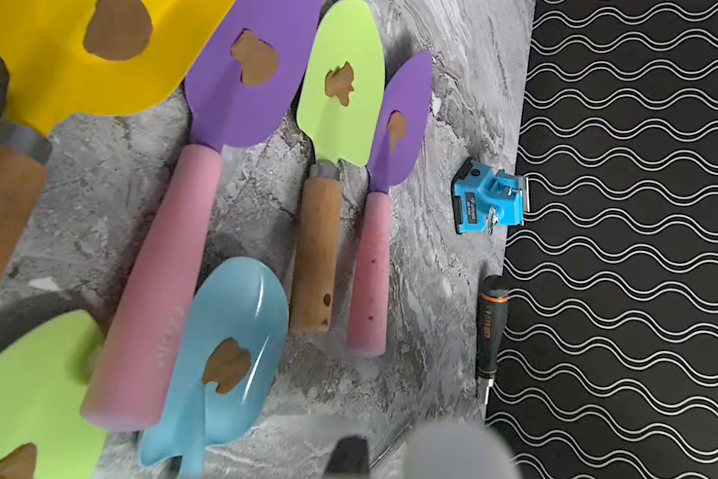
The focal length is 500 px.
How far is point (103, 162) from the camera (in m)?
0.188
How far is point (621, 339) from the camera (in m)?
0.660
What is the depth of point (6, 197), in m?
0.141
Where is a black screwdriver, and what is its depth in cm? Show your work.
Location: (494, 285)
Endpoints: (486, 403), (494, 276)
Span in pixels = √((494 − 486)² + (403 − 276)²) = 127 px
Physical span ≈ 15.4 cm
Distance from the camera = focal length × physical span ÷ span in pixels = 500 × 15.4 ÷ 127 = 60.6 cm
